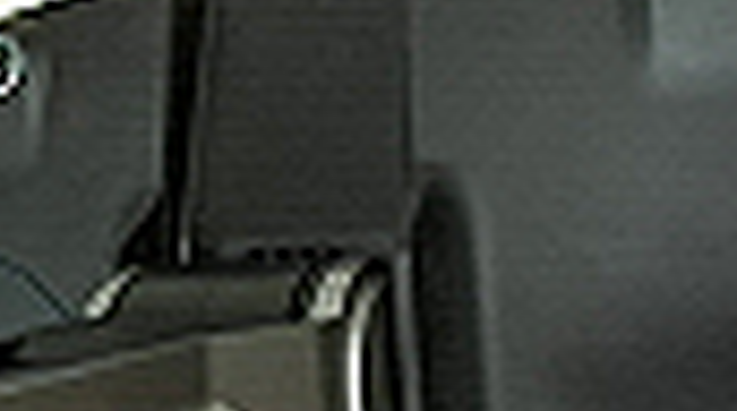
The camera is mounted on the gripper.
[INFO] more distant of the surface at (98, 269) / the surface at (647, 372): the surface at (98, 269)
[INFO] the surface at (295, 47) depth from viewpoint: 569 mm
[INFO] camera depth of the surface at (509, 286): 445 mm
